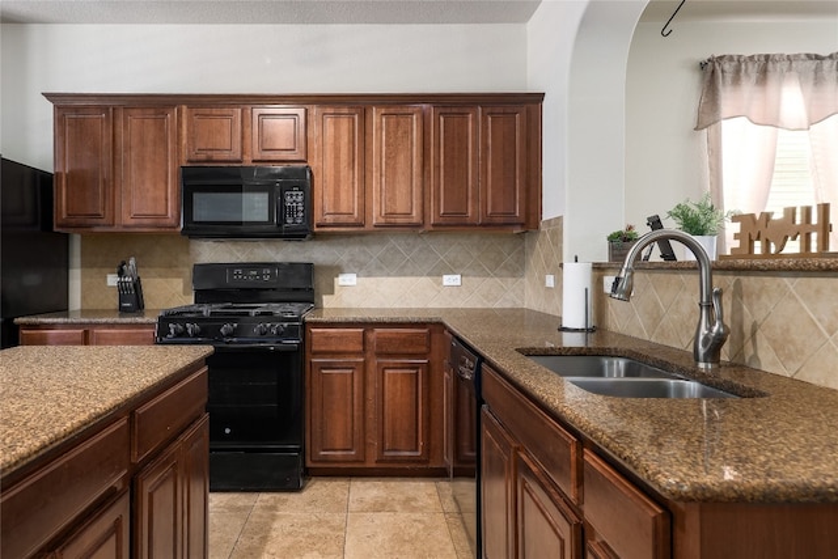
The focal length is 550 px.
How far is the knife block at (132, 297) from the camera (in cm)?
337.5
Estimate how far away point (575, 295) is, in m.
2.348
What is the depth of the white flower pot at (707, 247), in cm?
211.7
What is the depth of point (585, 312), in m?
2.356
